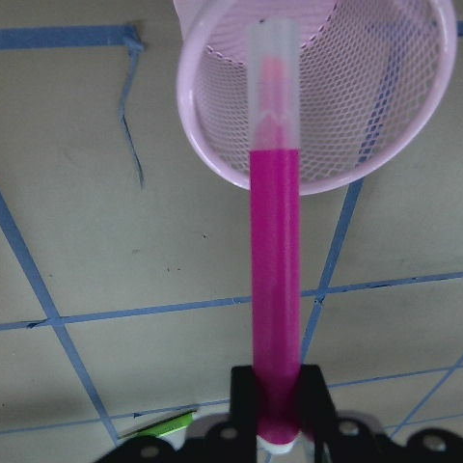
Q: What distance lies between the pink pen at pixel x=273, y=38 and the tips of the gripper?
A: 11.7 cm from the fingertips.
